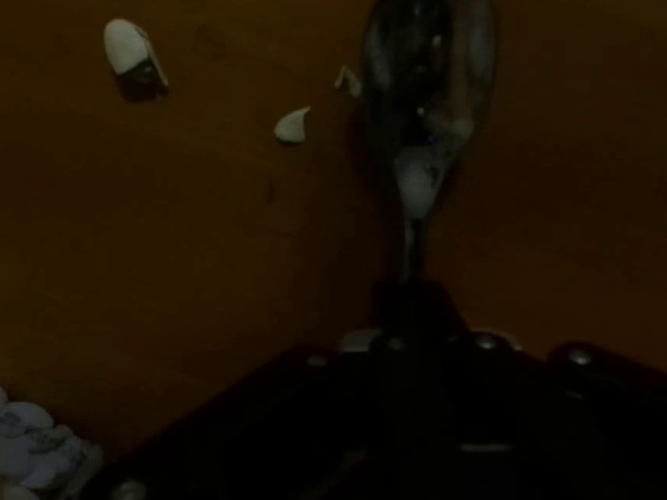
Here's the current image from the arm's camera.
Q1. Depth estimate for the tabletop near 119,229, please.
A1. around 173 mm

Q2. i need the depth for the spot at pixel 552,30
A2. around 153 mm

Q3. What is the distance between the camera and the spot at pixel 122,65?
A3. around 150 mm

Q4. Depth estimate for the spot at pixel 534,49, please.
A4. around 155 mm

